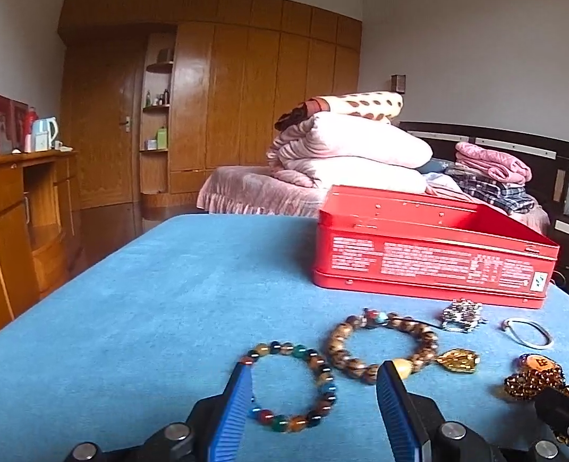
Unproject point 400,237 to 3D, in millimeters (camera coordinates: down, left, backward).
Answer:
(4, -98, -264)

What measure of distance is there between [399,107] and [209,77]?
248.1cm

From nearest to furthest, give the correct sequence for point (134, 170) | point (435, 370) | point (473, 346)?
point (435, 370) < point (473, 346) < point (134, 170)

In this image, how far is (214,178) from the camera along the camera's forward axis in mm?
2351

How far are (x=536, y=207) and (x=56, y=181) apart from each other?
10.064 feet

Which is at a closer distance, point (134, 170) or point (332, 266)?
point (332, 266)

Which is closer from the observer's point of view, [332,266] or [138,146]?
[332,266]

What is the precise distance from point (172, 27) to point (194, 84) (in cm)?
77.9

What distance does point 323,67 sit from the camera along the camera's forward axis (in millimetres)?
3695

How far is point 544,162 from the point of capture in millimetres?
1903

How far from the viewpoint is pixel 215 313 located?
0.780ft

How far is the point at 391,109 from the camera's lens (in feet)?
4.507

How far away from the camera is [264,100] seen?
3.519 m

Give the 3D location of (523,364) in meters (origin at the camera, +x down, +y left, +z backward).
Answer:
(0.081, -0.155, -0.157)

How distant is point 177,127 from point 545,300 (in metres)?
3.469

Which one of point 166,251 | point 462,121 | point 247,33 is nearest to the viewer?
point 166,251

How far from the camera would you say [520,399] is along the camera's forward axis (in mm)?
135

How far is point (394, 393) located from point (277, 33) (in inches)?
158.98

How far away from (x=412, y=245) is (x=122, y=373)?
0.240 m

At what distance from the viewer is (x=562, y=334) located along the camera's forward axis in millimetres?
202

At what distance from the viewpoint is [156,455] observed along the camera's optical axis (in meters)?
0.059

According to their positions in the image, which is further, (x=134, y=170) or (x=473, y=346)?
(x=134, y=170)

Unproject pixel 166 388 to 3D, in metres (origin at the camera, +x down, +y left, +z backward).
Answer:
(0.083, 0.067, -0.154)
